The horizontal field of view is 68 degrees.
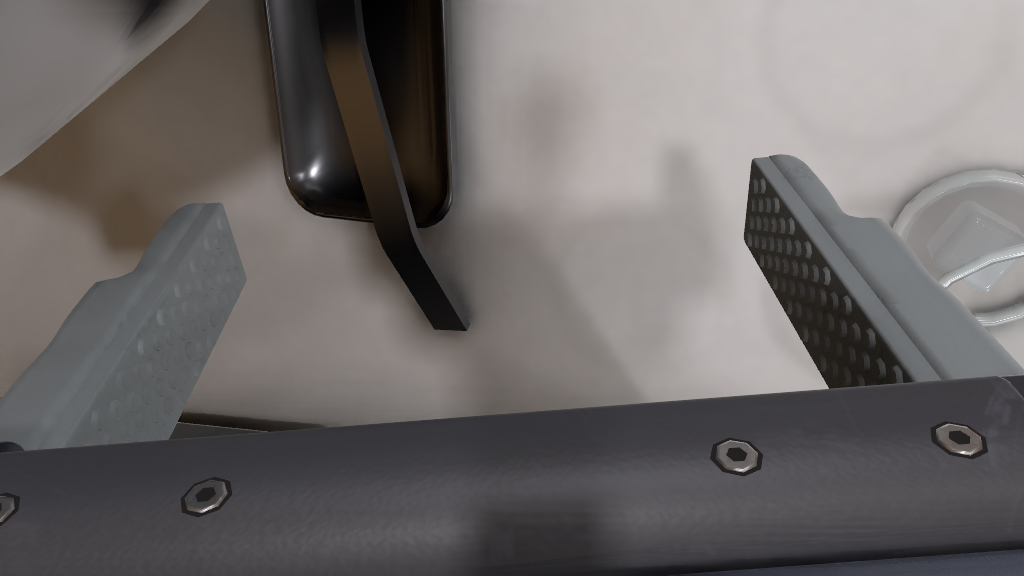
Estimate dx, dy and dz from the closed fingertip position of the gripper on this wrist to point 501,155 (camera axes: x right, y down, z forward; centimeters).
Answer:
(0.0, -4.1, 15.2)

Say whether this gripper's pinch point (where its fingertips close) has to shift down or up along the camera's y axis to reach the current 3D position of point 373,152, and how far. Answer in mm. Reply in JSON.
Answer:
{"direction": "up", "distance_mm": 39}

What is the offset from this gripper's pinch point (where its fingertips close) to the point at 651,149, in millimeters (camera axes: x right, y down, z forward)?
(59, -39, 128)

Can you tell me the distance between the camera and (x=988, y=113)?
0.809 feet

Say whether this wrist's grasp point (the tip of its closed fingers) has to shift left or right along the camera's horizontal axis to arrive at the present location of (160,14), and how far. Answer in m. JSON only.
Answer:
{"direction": "left", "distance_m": 0.068}

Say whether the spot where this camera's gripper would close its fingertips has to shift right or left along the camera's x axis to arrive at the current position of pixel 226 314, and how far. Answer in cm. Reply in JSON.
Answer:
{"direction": "left", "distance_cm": 5.4}

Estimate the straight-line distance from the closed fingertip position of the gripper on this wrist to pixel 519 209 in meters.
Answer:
0.159

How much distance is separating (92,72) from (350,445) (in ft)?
0.352

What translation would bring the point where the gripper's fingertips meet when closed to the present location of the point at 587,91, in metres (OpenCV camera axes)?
(0.034, -0.062, 0.129)

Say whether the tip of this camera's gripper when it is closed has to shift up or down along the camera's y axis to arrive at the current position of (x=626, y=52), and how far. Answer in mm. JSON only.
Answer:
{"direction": "up", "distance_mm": 74}

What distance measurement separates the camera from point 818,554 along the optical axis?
0.205 feet

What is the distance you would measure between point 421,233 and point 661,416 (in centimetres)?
27.6

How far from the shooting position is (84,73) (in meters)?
0.140

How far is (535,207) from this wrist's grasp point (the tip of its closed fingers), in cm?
15.7

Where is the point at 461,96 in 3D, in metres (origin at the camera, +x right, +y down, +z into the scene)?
(-0.021, -0.079, 0.313)

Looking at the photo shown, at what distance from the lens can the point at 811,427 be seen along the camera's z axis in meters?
0.073

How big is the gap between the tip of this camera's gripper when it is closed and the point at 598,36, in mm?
149

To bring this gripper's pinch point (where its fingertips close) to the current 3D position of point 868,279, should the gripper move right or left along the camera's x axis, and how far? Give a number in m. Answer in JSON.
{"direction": "right", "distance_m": 0.059}

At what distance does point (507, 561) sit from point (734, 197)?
0.805ft

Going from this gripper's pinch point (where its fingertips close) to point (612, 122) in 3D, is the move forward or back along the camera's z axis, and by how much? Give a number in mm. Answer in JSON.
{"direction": "forward", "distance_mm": 130}
